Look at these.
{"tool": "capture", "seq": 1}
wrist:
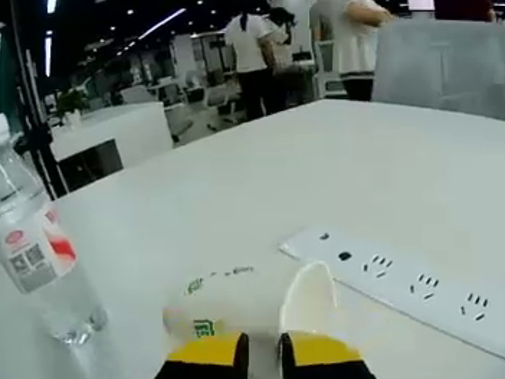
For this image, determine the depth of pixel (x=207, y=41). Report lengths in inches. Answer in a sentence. Pixel (x=207, y=41) sits about 191.9 inches away.
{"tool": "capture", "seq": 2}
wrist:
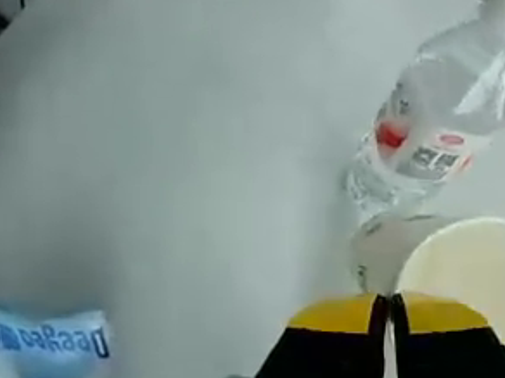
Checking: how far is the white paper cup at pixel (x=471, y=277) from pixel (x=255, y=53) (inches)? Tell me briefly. Roughly 10.8 inches.
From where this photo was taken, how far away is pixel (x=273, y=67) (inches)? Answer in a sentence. The depth is 12.5 inches.
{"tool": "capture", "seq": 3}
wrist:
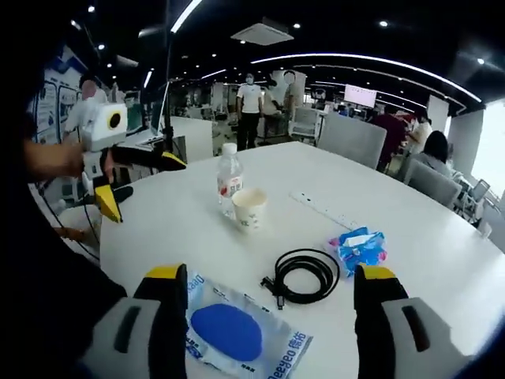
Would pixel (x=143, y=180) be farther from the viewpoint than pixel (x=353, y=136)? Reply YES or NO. NO
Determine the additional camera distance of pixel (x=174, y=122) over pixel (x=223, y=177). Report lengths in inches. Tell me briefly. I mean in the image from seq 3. Just about 71.8 inches.
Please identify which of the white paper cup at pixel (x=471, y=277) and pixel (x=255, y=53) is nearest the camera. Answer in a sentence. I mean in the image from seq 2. The white paper cup at pixel (x=471, y=277) is in front.
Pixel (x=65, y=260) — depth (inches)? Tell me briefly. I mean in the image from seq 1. Looks like 7.0 inches.
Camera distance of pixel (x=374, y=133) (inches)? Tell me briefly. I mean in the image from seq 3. Somewhere near 36.8 inches.
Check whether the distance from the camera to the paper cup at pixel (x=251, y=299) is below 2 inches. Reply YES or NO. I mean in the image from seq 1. NO
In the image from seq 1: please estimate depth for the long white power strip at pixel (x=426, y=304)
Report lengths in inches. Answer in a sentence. That's 7.2 inches.
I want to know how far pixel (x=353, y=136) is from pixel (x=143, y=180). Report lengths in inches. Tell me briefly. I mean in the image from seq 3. roughly 50.2 inches
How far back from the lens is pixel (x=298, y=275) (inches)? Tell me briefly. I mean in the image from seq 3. Somewhere near 11.3 inches.
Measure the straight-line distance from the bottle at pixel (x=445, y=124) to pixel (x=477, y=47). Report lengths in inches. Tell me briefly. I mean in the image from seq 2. approx 1.7 inches
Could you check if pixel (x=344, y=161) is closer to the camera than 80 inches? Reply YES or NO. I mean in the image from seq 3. YES
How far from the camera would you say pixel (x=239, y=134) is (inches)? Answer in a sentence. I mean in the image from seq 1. It's about 28.1 inches away.
